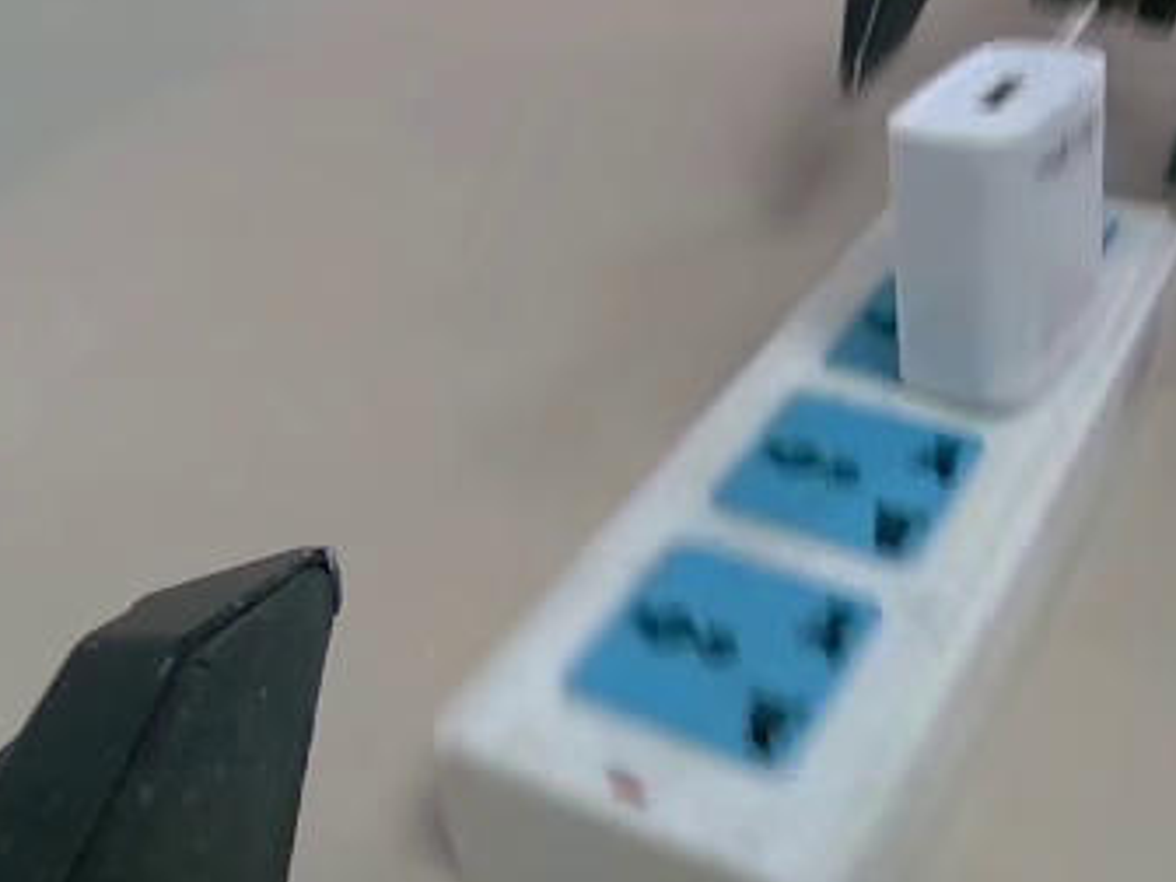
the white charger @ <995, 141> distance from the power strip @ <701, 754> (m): 0.103
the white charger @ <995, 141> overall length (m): 0.062
